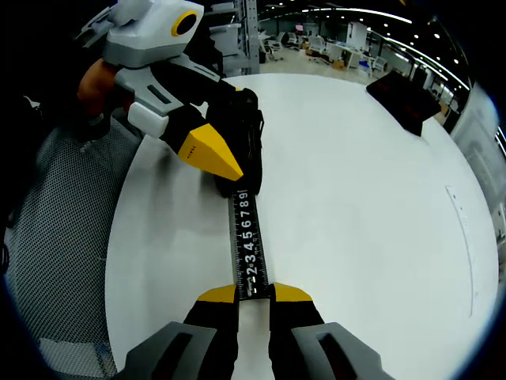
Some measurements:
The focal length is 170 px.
Query: Not the length, the width: how wide is the tape measure? Round it.
Result: 0.02 m
